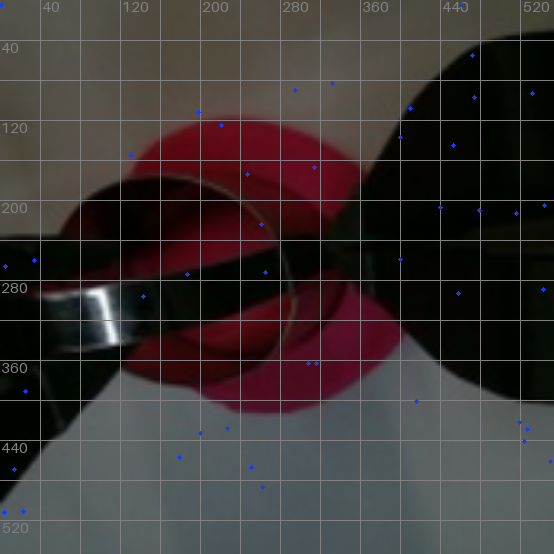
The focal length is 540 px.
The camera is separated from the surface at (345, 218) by 4.9 in.
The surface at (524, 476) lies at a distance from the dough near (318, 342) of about 2.3 in.
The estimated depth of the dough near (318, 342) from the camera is 5.8 in.
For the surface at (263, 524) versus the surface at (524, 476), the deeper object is the surface at (263, 524).
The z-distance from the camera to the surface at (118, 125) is 6.6 in.
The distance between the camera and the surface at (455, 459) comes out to 6.3 in.
